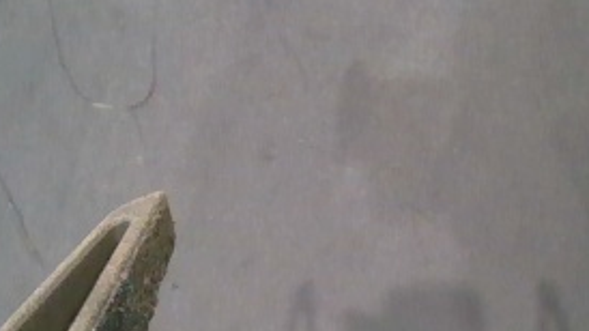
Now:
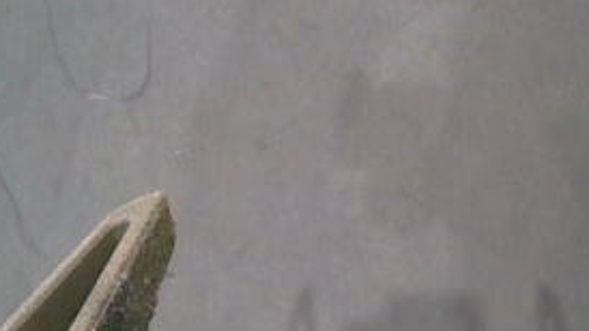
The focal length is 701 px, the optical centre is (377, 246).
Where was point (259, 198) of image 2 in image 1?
[264, 210]
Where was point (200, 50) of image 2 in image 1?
[206, 59]
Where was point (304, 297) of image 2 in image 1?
[308, 310]
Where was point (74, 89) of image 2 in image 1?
[78, 97]
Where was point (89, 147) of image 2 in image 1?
[93, 156]
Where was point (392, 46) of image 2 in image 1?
[399, 57]
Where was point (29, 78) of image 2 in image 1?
[33, 86]
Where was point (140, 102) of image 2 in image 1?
[145, 111]
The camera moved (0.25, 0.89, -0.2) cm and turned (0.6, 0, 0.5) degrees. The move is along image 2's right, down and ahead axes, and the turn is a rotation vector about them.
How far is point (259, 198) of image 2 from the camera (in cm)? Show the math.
Match in image 1: (264, 210)
Lens distortion: small
Without the rotation = (264, 210) rotated by (-0.6, 0, -0.5) degrees = (264, 218)
Parallax in y = 218 - 198 = 20 px
Pixels from centre = 218 - 246 = -28 px
Depth = (focal length * move down - pixels from centre * move ahead) / parallax = (701 * 0.89 - (-28) * (-0.2)) / 20 = (623.89 - 5.6) / 20 = 618.29 / 20 = 30.9 cm
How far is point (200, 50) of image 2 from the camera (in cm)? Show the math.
Match in image 1: (206, 59)
Lens distortion: small
Without the rotation = (206, 59) rotated by (-0.6, 0, -0.5) degrees = (205, 68)
Parallax in y = 68 - 50 = 18 px
Pixels from centre = 68 - 246 = -178 px
Depth = (focal length * move down - pixels from centre * move ahead) / parallax = (701 * 0.89 - (-178) * (-0.2)) / 18 = (623.89 - 35.6) / 18 = 588.29 / 18 = 32.7 cm
